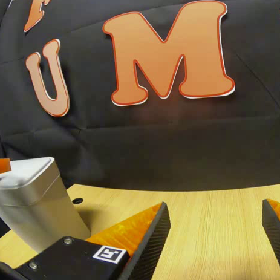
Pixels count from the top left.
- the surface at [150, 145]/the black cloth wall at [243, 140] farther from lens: surface at [150, 145]
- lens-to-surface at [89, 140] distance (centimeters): 71.5
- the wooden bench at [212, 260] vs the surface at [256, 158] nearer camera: wooden bench at [212, 260]
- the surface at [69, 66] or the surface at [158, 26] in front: surface at [158, 26]
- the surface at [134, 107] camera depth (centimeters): 59.2
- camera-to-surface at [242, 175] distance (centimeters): 56.4
